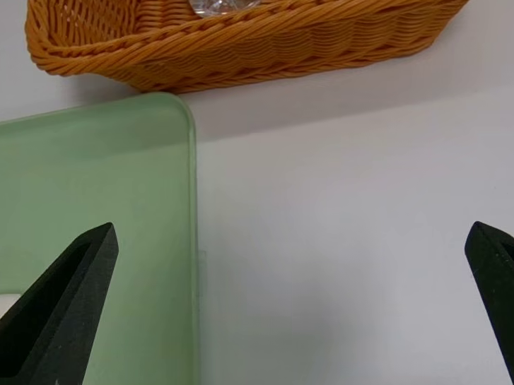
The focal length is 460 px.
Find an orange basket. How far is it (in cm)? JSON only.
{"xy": [138, 41], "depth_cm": 26.4}
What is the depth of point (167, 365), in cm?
28.8
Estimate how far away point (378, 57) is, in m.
0.320
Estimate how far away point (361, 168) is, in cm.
30.5
